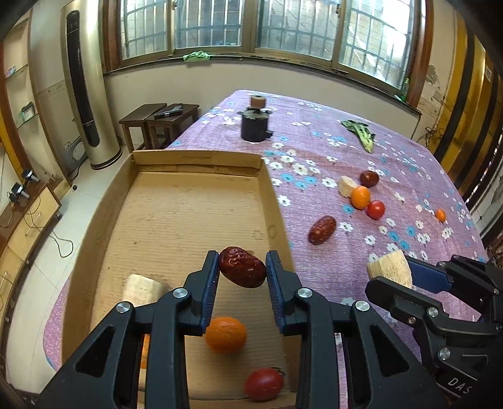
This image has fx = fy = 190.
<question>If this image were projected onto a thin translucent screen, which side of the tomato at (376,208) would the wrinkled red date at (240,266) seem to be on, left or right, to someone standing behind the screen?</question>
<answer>right</answer>
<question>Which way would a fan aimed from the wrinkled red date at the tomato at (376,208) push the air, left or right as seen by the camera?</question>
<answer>right</answer>
